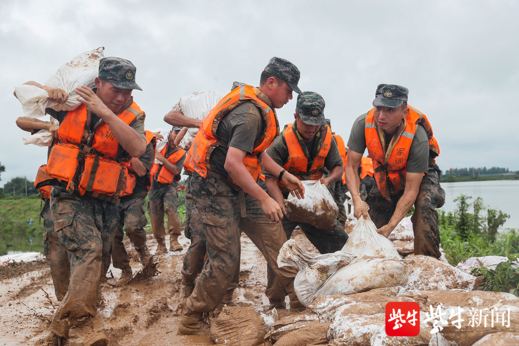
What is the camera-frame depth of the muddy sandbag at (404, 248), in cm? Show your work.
Edge pixels: (392, 243), (414, 245)
True size parallel to the image plane ≈ 28.8 cm
Size in pixels = √((414 − 392)² + (245 − 243)²) = 22 px
Focal length ≈ 360 px
Depth = focal length × true size ÷ size in pixels = 360 × 28.8 ÷ 22 = 471.3 cm
